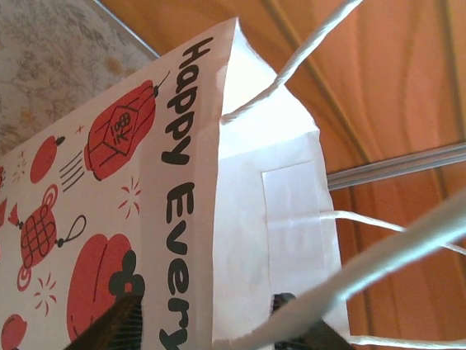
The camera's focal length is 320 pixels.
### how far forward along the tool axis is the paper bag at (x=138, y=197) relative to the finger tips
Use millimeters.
51 mm.

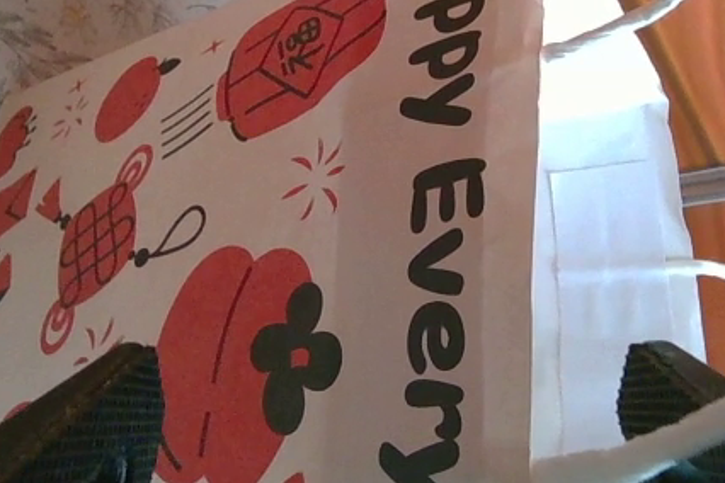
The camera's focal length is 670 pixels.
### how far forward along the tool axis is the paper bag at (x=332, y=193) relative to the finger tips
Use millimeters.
57 mm.

